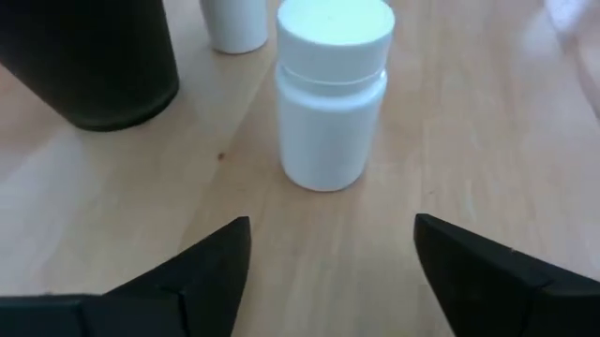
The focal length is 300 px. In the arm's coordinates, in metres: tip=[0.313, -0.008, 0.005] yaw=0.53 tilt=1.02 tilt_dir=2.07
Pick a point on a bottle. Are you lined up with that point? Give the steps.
Bottle: at (334, 94)
Going straight down, the gripper lands at: (325, 243)
Gap right in the image ≈ -0.002 m
Gap up in the image ≈ 0.023 m
Image right, in the arm's axes = (cos(yaw), sin(yaw)) = (cos(0.53), sin(0.53)) = (0.863, 0.506)
Image up, in the arm's axes = (-sin(yaw), cos(yaw)) = (-0.506, 0.863)
Move = gap right × image right + gap up × image up = -0.002 × (0.863, 0.506) + 0.023 × (-0.506, 0.863) = (-0.013, 0.019) m
New position = tip + move = (0.313, -0.008) + (-0.013, 0.019) = (0.300, 0.011) m
Length of the move = √((-0.013)² + 0.019²) = 0.023 m
Lined up (within 0.02 m)? 0.023 ≥ 0.02, so no
